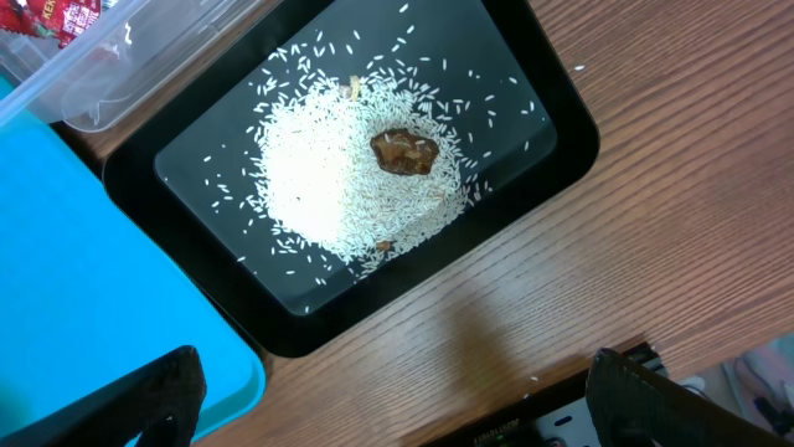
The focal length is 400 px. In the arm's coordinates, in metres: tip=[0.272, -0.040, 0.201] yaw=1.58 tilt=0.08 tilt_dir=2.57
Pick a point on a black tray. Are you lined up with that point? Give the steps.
Black tray: at (536, 174)
Where the gripper would land: (383, 173)
Error right in the picture ≈ 0.109 m
Error up in the picture ≈ -0.004 m
Picture right, in the arm's axes = (cos(yaw), sin(yaw)) = (cos(1.58), sin(1.58)) = (-0.009, 1.000)
Picture up, in the arm's axes = (-sin(yaw), cos(yaw)) = (-1.000, -0.009)
Move = error right × picture right + error up × picture up = 0.109 × (-0.009, 1.000) + (-0.004) × (-1.000, -0.009) = (0.003, 0.109) m
Target = tip + move = (0.272, -0.040) + (0.003, 0.109) = (0.275, 0.069) m
Length of the move = √(0.003² + 0.109²) = 0.109 m
Lined up (within 0.02 m)? 0.109 ≥ 0.02, so no
